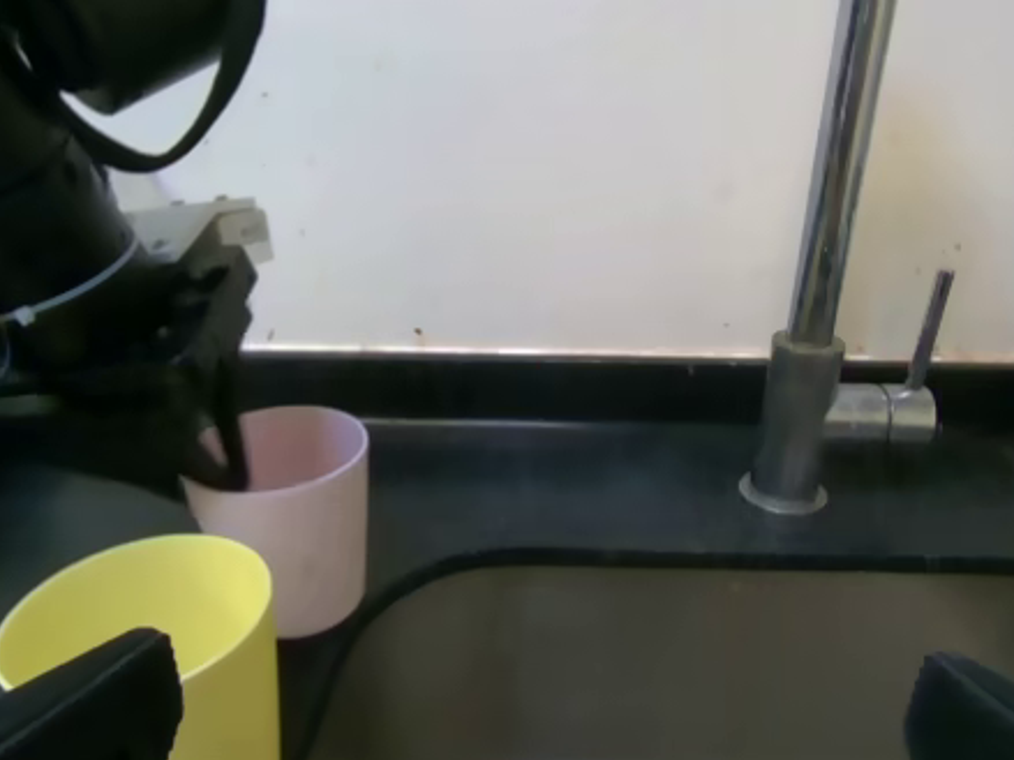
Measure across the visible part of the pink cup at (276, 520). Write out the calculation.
True span ≈ 6.7 cm
Endpoints: (196, 519), (365, 523)
Span in pixels = sqrt((365 - 196)^2 + (523 - 519)^2) = 169 px
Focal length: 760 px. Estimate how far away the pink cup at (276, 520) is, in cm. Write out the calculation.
Depth = focal length * true span / span in pixels = 760 * 6.7 / 169 = 30.1 cm
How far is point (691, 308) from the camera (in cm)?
50.9
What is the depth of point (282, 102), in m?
0.460
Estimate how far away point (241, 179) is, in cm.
48.0
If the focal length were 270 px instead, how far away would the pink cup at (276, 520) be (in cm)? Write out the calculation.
Depth = focal length * true span / span in pixels = 270 * 6.7 / 169 = 10.7 cm
